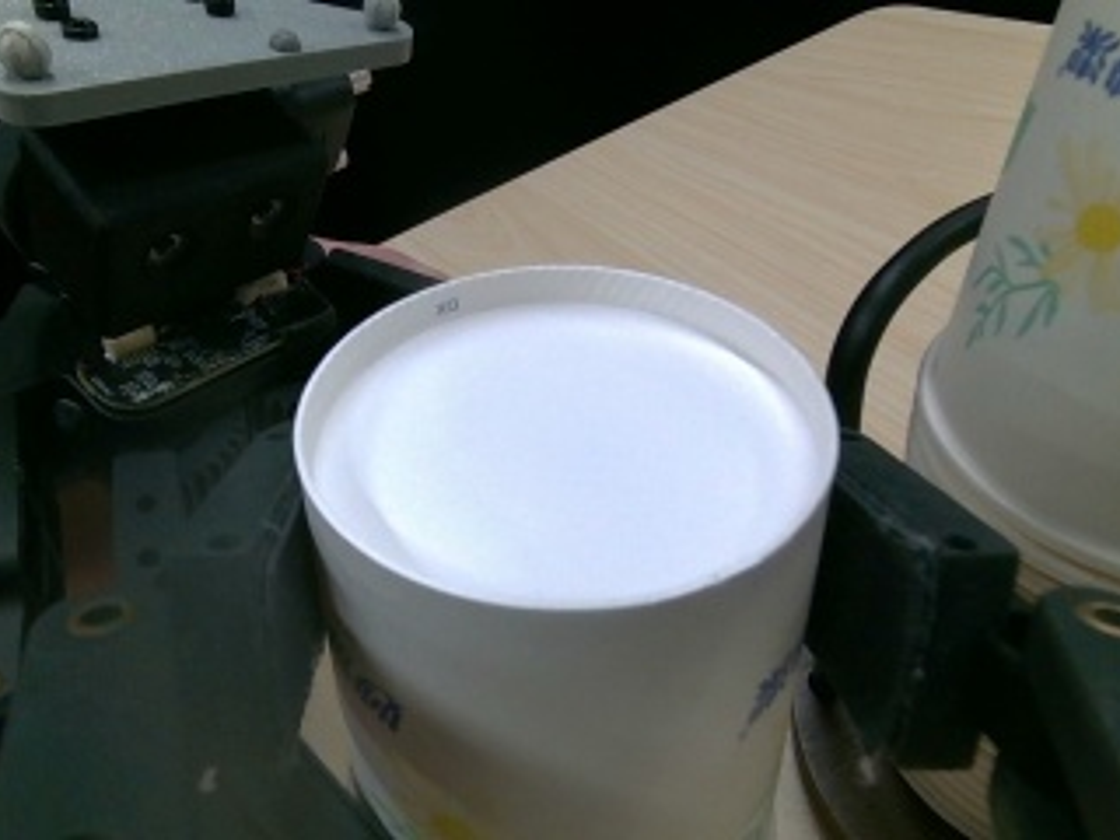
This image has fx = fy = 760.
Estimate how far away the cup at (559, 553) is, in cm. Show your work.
True span ≈ 4.4 cm
Opposite edges: (320, 553), (817, 553)
Apparent span = 817 - 320 = 497 px
Distance from the camera = focal length × true span / apparent span = 760 × 4.4 / 497 = 6.7 cm
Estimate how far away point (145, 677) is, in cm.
5.3
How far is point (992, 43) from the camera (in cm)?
45.0
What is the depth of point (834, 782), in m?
0.18
